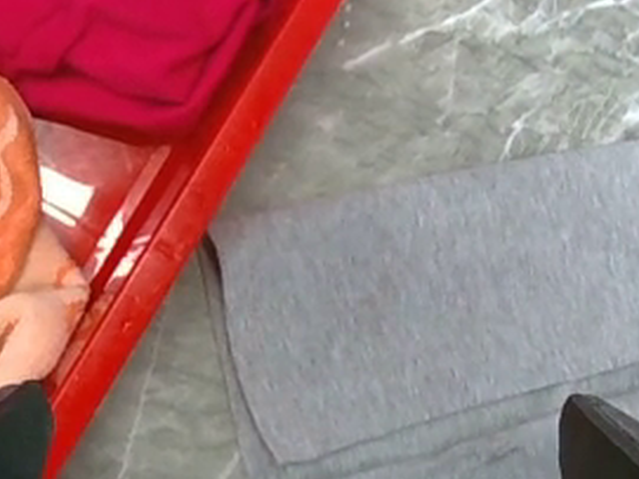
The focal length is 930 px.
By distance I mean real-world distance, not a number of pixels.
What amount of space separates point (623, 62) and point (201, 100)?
216mm

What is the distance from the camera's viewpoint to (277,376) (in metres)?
0.38

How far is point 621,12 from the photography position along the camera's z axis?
450 mm

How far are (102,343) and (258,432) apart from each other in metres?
0.11

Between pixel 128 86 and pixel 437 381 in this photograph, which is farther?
pixel 437 381

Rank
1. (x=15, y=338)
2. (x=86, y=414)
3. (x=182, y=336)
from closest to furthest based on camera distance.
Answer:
1. (x=86, y=414)
2. (x=15, y=338)
3. (x=182, y=336)

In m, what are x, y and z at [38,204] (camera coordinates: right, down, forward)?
(-0.103, -0.013, 0.343)

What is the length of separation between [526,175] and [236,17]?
0.507 ft

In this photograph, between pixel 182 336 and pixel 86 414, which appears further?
pixel 182 336

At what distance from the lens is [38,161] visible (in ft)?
1.19

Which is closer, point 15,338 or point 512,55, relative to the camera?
point 15,338

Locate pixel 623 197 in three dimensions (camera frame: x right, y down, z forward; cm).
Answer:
(14.6, -2.0, 44.1)

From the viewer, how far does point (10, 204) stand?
1.113 feet

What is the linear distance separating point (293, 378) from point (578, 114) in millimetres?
186

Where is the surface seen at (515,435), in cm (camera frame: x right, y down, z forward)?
(8.9, 8.9, 41.3)

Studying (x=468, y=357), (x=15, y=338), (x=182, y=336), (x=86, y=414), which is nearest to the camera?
(x=86, y=414)

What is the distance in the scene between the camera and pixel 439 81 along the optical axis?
0.42m

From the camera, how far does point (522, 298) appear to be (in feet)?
1.38

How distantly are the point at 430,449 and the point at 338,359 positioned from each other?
0.196ft

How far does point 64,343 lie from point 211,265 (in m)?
0.07

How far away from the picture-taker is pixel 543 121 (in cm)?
43.3

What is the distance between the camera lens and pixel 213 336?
0.38 metres

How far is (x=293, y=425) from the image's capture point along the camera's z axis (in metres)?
0.38
